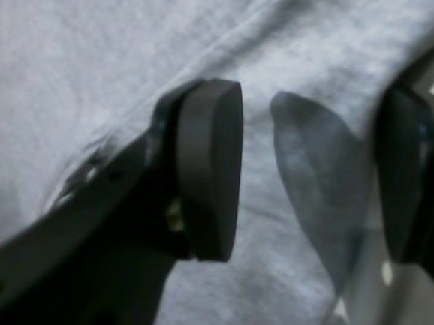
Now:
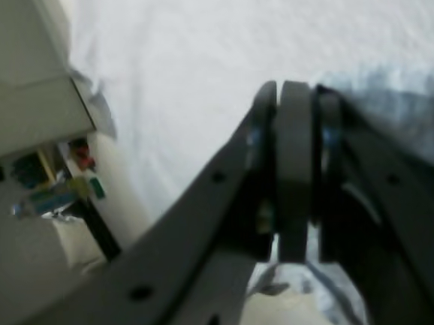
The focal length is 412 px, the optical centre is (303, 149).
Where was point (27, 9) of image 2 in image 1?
out of view
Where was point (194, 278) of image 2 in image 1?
on the gripper
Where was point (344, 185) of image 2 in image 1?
on the gripper
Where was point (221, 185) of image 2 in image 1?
on the gripper
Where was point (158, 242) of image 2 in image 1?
on the gripper
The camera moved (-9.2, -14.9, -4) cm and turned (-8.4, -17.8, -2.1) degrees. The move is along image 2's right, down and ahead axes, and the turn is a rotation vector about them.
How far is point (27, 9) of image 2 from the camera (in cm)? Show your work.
Same point in image 1: out of view, so can't triangulate
Depth ≈ 68.2 cm
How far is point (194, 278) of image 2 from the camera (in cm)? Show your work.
Same point in image 1: it moves with the camera, so can't triangulate
Depth ≈ 6.2 cm
